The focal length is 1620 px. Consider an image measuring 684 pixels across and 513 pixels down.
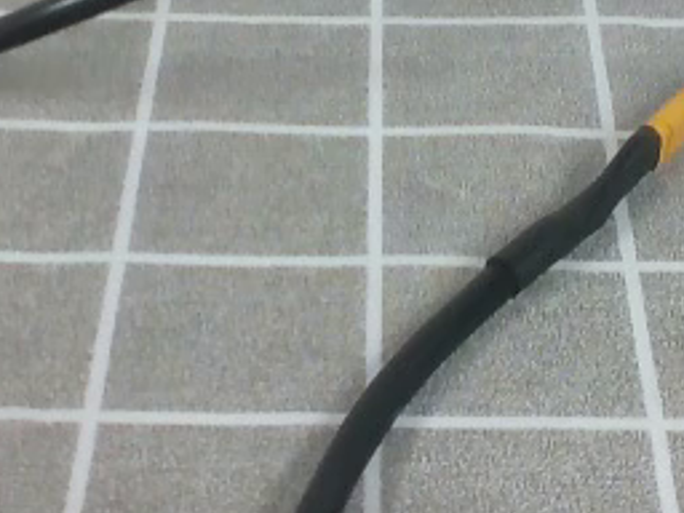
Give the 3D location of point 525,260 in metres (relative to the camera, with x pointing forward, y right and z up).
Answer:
(0.301, 0.034, -0.001)

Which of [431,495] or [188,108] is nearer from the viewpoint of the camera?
[431,495]

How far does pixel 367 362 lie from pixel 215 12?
114mm

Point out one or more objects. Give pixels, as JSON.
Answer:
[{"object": "looping black cable", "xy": [46, 6]}]

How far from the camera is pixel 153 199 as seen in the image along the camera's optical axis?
1.059 feet

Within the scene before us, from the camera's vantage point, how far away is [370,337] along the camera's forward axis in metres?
0.294

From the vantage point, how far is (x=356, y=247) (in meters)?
0.311

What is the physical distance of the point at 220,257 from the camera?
0.310 metres

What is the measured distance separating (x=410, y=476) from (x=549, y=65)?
0.118 m

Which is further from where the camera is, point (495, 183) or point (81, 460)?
point (495, 183)

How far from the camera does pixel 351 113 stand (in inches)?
13.44

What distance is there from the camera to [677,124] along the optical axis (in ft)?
1.058

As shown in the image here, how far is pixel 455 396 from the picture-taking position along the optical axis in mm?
283

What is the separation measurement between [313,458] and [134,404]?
0.034 meters

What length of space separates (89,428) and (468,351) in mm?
68

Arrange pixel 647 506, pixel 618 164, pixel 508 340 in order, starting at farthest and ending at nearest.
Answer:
pixel 618 164
pixel 508 340
pixel 647 506

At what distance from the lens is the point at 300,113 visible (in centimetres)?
34.2

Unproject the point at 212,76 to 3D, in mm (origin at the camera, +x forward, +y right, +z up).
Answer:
(351, -28, 39)
